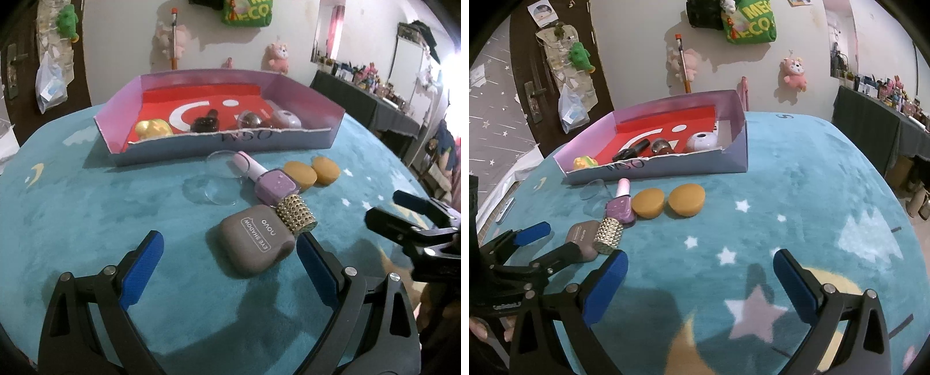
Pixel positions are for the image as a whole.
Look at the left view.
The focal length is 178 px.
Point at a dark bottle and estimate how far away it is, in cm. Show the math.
Pixel: (206, 120)
Edge pixels: (193, 121), (218, 120)
Size in the image = √((218 - 193)² + (121 - 120)²) = 25 px
Real size ≈ 3.3 cm
Depth = focal length × real size / size in the image = 178 × 3.3 / 25 = 23.5 cm
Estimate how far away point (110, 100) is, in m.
0.17
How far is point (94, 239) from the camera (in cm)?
11.7
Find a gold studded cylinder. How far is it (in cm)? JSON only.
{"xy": [296, 214], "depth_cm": 13.3}
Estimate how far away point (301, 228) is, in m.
0.12
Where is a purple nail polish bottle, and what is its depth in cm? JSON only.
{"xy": [271, 181], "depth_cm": 15.9}
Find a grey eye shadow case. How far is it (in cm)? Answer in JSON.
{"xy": [256, 241], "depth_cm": 11.6}
